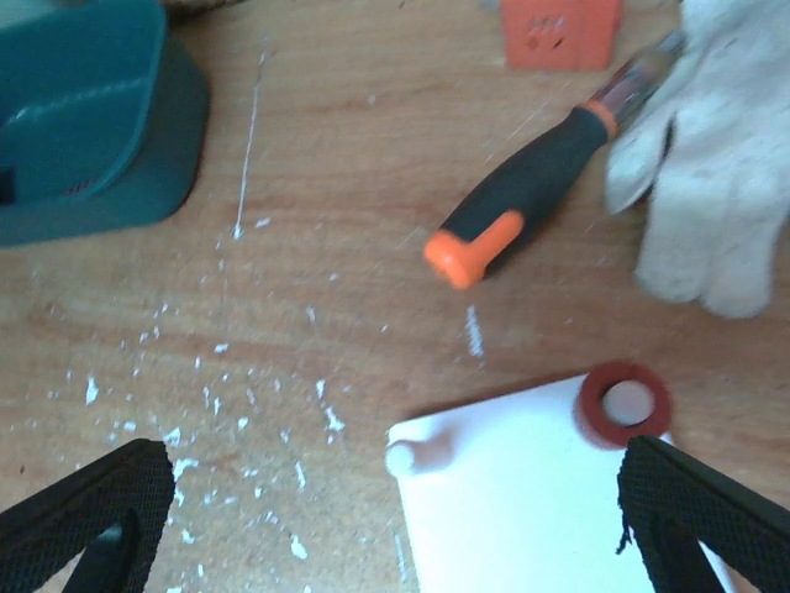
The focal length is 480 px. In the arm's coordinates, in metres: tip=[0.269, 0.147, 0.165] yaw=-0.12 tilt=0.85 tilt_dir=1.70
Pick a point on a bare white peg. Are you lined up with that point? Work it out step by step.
Bare white peg: pixel (403, 458)
Going straight down, the gripper lands at: (479, 464)
Gap right in the picture ≈ -0.019 m
Gap up in the picture ≈ 0.001 m
Picture right, in the arm's axes = (cos(yaw), sin(yaw)) = (cos(-0.12), sin(-0.12)) = (0.993, -0.120)
Picture up, in the arm's axes = (-sin(yaw), cos(yaw)) = (0.120, 0.993)
Move = gap right × picture right + gap up × picture up = -0.019 × (0.993, -0.120) + 0.001 × (0.120, 0.993) = (-0.019, 0.003) m
Goal = tip + move = (0.269, 0.147) + (-0.019, 0.003) = (0.250, 0.150) m
Distance to move = √((-0.019)² + 0.003²) = 0.019 m
Lined up (within 0.02 m)? 0.019 < 0.02, so yes
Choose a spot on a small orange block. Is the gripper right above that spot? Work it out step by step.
Small orange block: pixel (558, 27)
Going straight down, the gripper lands at: (479, 464)
Gap right in the picture ≈ 0.059 m
Gap up in the picture ≈ 0.222 m
Picture right, in the arm's axes = (cos(yaw), sin(yaw)) = (cos(-0.12), sin(-0.12)) = (0.993, -0.120)
Picture up, in the arm's axes = (-sin(yaw), cos(yaw)) = (0.120, 0.993)
Move = gap right × picture right + gap up × picture up = 0.059 × (0.993, -0.120) + 0.222 × (0.120, 0.993) = (0.085, 0.213) m
Goal = tip + move = (0.269, 0.147) + (0.085, 0.213) = (0.354, 0.360) m
Distance to move = √(0.085² + 0.213²) = 0.229 m
Lined up (within 0.02 m)? 0.229 ≥ 0.02, so no
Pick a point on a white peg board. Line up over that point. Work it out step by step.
White peg board: pixel (543, 507)
Going straight down, the gripper lands at: (479, 464)
Gap right in the picture ≈ 0.026 m
Gap up in the picture ≈ -0.018 m
Picture right, in the arm's axes = (cos(yaw), sin(yaw)) = (cos(-0.12), sin(-0.12)) = (0.993, -0.120)
Picture up, in the arm's axes = (-sin(yaw), cos(yaw)) = (0.120, 0.993)
Move = gap right × picture right + gap up × picture up = 0.026 × (0.993, -0.120) + (-0.018) × (0.120, 0.993) = (0.024, -0.021) m
Goal = tip + move = (0.269, 0.147) + (0.024, -0.021) = (0.293, 0.126) m
Distance to move = √(0.024² + (-0.021)²) = 0.032 m
Lined up before moving (within 0.02 m)? 0.032 ≥ 0.02, so no
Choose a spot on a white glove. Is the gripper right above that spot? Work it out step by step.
White glove: pixel (710, 185)
Going straight down, the gripper lands at: (479, 464)
Gap right in the picture ≈ 0.108 m
Gap up in the picture ≈ 0.111 m
Picture right, in the arm's axes = (cos(yaw), sin(yaw)) = (cos(-0.12), sin(-0.12)) = (0.993, -0.120)
Picture up, in the arm's axes = (-sin(yaw), cos(yaw)) = (0.120, 0.993)
Move = gap right × picture right + gap up × picture up = 0.108 × (0.993, -0.120) + 0.111 × (0.120, 0.993) = (0.121, 0.097) m
Goal = tip + move = (0.269, 0.147) + (0.121, 0.097) = (0.390, 0.244) m
Distance to move = √(0.121² + 0.097²) = 0.155 m
Lined up (within 0.02 m)? 0.155 ≥ 0.02, so no
